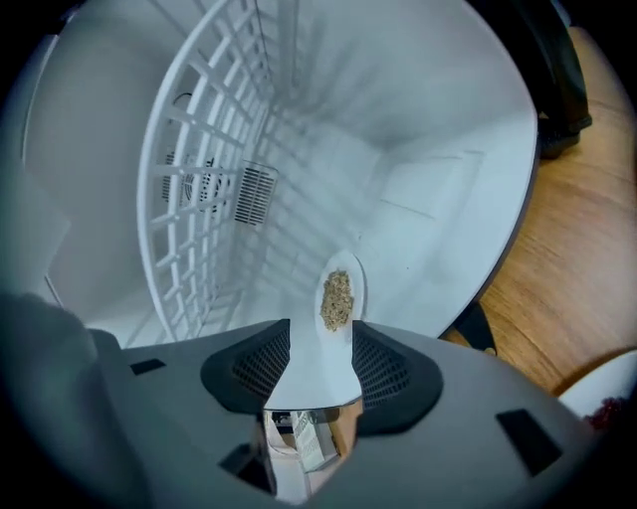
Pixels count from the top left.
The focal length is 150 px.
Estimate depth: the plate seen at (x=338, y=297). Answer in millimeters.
222 millimeters

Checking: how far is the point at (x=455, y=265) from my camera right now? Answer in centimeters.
9.3 centimeters

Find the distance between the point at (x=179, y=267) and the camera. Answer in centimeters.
11.1 centimeters

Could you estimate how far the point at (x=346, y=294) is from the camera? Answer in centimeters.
20.6 centimeters

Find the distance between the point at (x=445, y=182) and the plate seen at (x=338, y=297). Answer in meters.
0.197 meters

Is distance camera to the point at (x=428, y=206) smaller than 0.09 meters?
no

